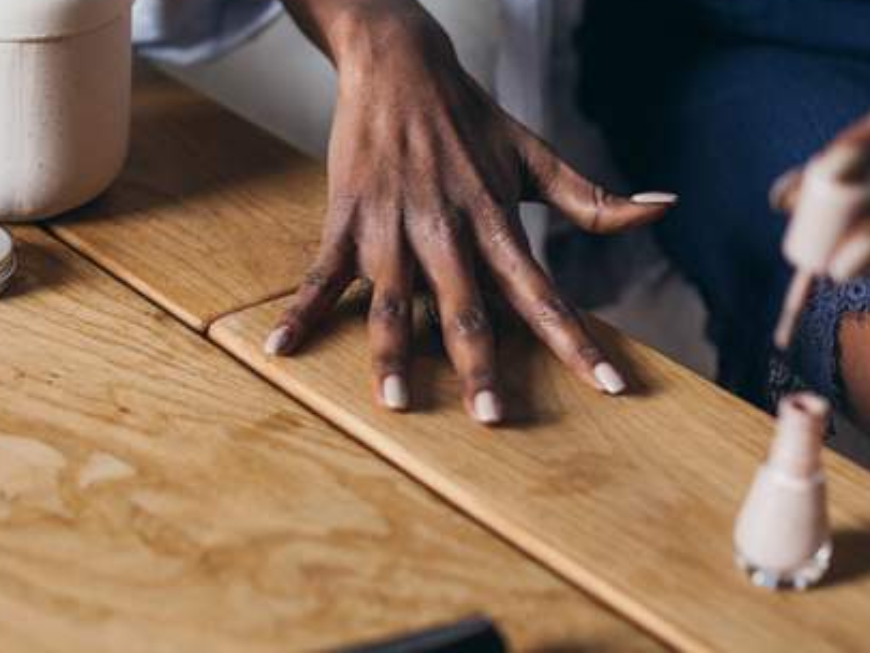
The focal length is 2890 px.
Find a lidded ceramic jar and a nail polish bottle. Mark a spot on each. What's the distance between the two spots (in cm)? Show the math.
Lidded ceramic jar: at (13, 59), depth ≈ 103.9 cm
Nail polish bottle: at (789, 503), depth ≈ 89.0 cm
Gap in the image plane ≈ 29.4 cm
Depth gap = 103.9 - 89.0 = 14.9 cm
Straight-line distance = sqrt(gap in the image plane^2 + depth gap^2) = sqrt(29.4^2 + 14.9^2) = 33.0 cm
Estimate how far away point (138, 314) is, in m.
1.034
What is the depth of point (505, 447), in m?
0.964
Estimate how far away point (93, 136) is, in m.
1.077
